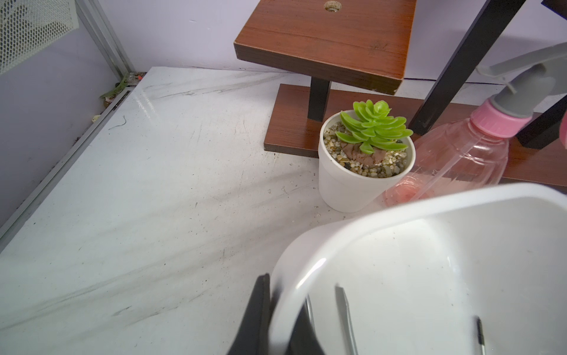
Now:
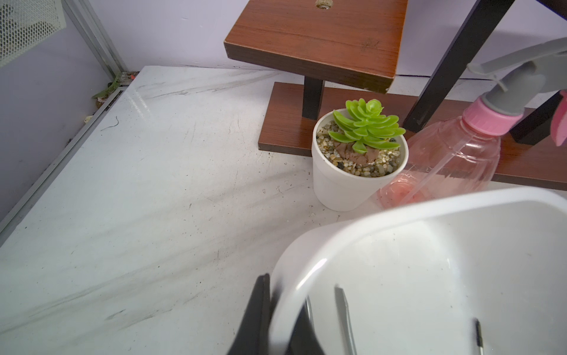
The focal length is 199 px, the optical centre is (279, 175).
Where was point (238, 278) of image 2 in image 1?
[243, 277]
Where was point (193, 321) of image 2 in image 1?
[199, 319]
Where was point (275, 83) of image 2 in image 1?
[281, 85]
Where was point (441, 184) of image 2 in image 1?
[448, 187]
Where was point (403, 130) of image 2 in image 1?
[410, 132]
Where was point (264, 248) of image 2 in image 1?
[269, 247]
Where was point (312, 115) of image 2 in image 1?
[317, 116]
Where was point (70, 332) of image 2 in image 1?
[77, 328]
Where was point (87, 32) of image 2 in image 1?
[97, 33]
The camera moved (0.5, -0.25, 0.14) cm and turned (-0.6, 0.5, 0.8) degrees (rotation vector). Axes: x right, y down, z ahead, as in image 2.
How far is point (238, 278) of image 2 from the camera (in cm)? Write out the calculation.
Same point in image 1: (243, 277)
Lens distortion: small, but non-square pixels can throw off triangulation
Depth ≈ 21.0 cm
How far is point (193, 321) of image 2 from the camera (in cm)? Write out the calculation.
Same point in image 1: (199, 319)
Lens distortion: small, but non-square pixels can throw off triangulation
Depth ≈ 19.0 cm
